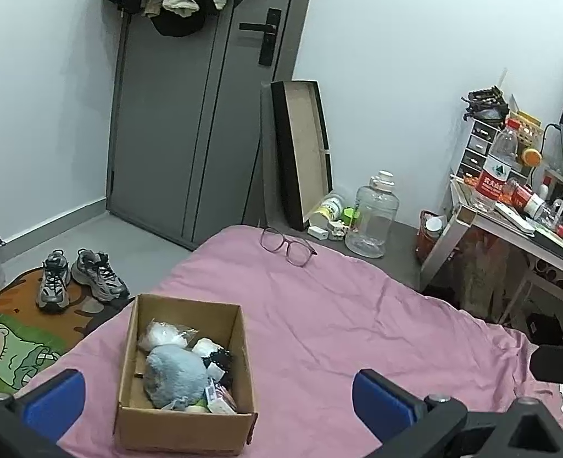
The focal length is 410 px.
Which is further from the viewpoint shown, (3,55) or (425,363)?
(3,55)

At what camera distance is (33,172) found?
137.6 cm

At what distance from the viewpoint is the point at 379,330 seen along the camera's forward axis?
0.77 meters

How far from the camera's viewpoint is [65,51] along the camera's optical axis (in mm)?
1297

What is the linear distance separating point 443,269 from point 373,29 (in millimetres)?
845

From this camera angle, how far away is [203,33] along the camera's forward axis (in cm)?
143.0

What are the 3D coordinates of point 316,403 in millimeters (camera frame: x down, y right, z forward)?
(254, 57, 563)

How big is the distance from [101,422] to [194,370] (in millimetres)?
141

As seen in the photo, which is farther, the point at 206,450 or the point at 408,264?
the point at 408,264

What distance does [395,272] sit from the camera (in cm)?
106.6

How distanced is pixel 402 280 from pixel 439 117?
0.58 metres

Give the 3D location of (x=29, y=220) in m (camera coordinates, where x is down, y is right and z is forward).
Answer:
(-0.056, -1.007, 1.426)

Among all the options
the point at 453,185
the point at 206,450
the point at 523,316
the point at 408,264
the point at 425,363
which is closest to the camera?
the point at 206,450

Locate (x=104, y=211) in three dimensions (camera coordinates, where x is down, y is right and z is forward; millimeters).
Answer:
(-97, -858, 1870)

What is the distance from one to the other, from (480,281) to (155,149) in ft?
4.48

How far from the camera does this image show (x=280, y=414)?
535 millimetres

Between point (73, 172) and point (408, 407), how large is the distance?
5.849ft

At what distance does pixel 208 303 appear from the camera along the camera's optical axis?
57.5 centimetres

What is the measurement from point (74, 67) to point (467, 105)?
142.7cm

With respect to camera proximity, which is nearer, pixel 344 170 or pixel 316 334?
pixel 316 334

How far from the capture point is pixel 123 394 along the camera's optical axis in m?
0.41

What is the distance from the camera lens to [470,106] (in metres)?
1.15

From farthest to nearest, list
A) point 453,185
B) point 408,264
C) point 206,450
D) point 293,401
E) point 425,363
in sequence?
point 408,264 → point 453,185 → point 425,363 → point 293,401 → point 206,450
